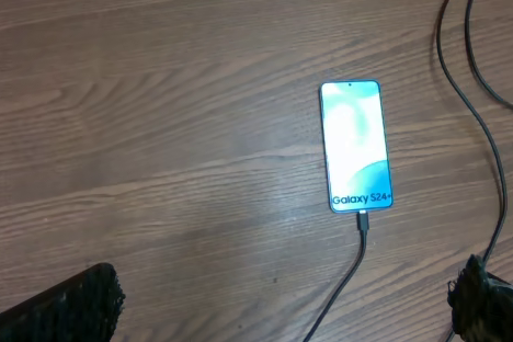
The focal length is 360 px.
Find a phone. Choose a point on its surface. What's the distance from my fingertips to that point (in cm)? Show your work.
Where the fingertips would meet: pixel (289, 284), depth ≈ 9.5 cm
Phone: pixel (350, 98), depth ≈ 43.4 cm
Forward = object depth − fingertip depth = 43.4 − 9.5 = 33.9 cm
Right of the fingertips ≈ 7.0 cm
Down from the fingertips ≈ -10.7 cm
Total distance = √(forward² + right² + down²) = √(33.9² + 7.0² + (-10.7)²) = 36.2 cm
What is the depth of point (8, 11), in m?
0.417
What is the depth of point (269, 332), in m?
0.392
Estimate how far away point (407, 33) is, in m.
0.466
